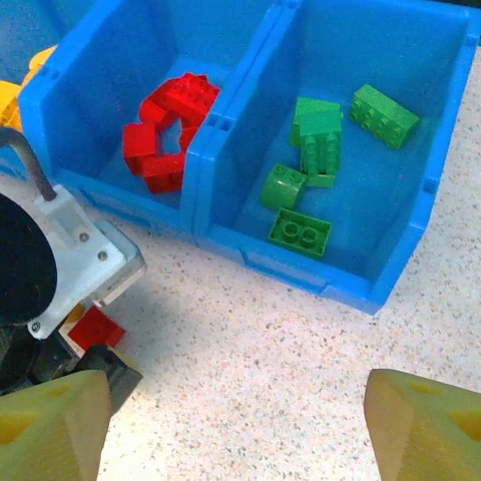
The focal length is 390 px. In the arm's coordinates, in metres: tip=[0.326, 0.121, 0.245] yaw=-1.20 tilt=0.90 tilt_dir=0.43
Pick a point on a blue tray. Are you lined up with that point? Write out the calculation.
Blue tray: pixel (208, 139)
Going straight down, the gripper lands at: (257, 418)
Error right in the picture ≈ -0.026 m
Error up in the picture ≈ 0.175 m
Picture right, in the arm's axes = (cos(yaw), sin(yaw)) = (cos(-1.20), sin(-1.20)) = (0.362, -0.932)
Picture up, in the arm's axes = (-sin(yaw), cos(yaw)) = (0.932, 0.362)
Move = error right * picture right + error up * picture up = -0.026 * (0.362, -0.932) + 0.175 * (0.932, 0.362) = (0.154, 0.088) m
Goal = tip + move = (0.326, 0.121) + (0.154, 0.088) = (0.480, 0.209) m
Distance to move = sqrt(0.154^2 + 0.088^2) = 0.177 m
Lined up (within 0.02 m)? 0.177 >= 0.02, so no
